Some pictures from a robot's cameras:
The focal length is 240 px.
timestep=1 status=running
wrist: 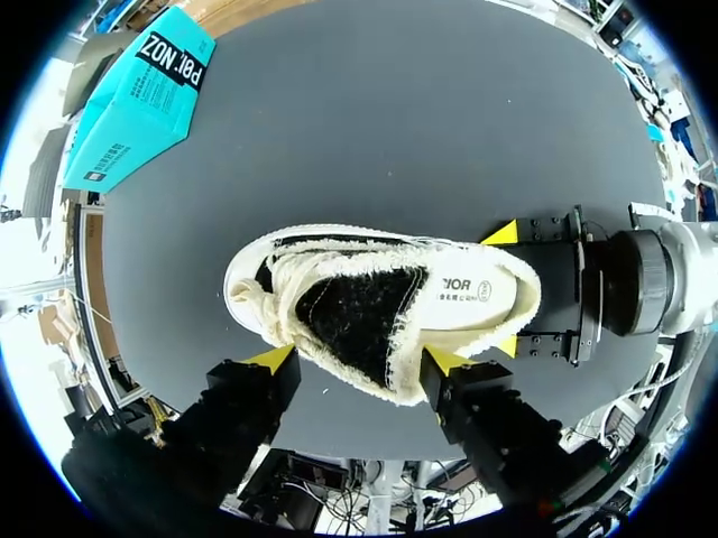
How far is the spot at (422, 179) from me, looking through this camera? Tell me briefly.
Estimated at 7.8 in.
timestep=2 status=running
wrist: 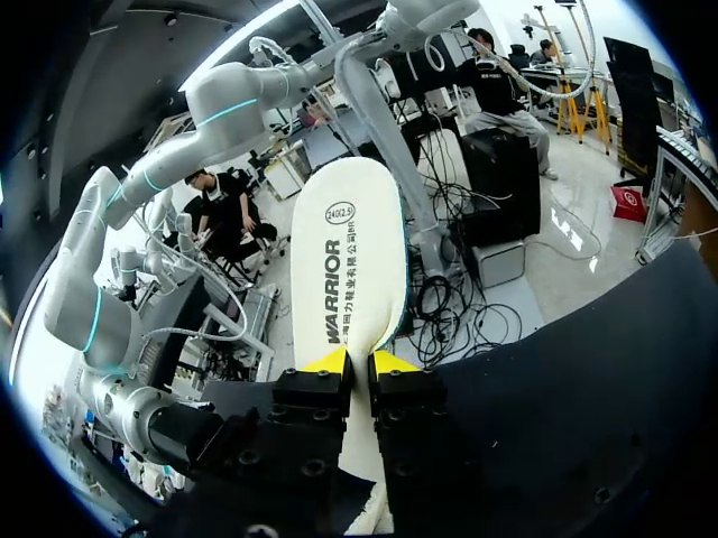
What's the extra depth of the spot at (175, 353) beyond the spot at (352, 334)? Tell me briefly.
Something like 26.8 in.
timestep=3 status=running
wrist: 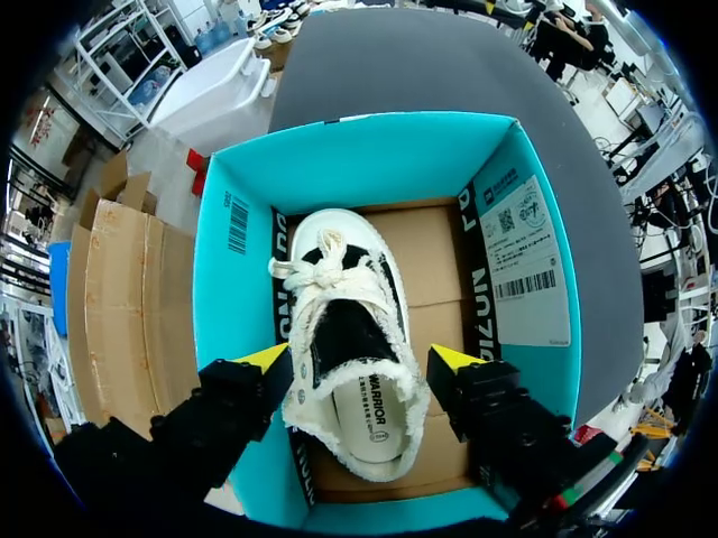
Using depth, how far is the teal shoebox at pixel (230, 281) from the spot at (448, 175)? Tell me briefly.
Best guess: 7.9 in.
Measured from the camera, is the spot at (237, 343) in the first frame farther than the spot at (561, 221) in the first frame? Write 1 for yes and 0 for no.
1
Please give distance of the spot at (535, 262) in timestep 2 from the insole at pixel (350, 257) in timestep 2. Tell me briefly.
Roughly 51.5 in in a straight line.
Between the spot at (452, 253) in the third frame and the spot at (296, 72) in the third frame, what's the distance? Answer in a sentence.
It comes to 17.6 in.
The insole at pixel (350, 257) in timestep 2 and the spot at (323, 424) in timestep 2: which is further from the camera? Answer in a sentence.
It would be the insole at pixel (350, 257) in timestep 2.
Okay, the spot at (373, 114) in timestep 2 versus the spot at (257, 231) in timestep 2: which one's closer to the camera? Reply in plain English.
The spot at (373, 114) in timestep 2, by the look of it.
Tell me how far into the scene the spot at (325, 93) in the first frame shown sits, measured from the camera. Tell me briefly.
Estimated at 8.1 in.
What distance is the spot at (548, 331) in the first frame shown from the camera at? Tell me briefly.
Somewhere near 7.3 in.
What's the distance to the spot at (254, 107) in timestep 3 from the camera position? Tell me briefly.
Maybe 22.6 in.
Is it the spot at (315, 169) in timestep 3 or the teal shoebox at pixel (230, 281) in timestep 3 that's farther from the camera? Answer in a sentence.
The spot at (315, 169) in timestep 3 is more distant.
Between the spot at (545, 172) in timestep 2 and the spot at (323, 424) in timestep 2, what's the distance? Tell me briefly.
Somewhere around 87.8 in.
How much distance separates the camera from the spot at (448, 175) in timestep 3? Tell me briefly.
7.8 in from the camera.
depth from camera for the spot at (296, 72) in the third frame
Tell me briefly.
About 13.6 in.
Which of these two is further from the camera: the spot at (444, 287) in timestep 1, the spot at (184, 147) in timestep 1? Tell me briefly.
Looks like the spot at (184, 147) in timestep 1.
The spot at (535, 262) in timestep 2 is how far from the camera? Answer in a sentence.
It's 40.6 in away.
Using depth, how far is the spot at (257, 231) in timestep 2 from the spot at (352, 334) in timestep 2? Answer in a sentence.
I get 92.0 in.
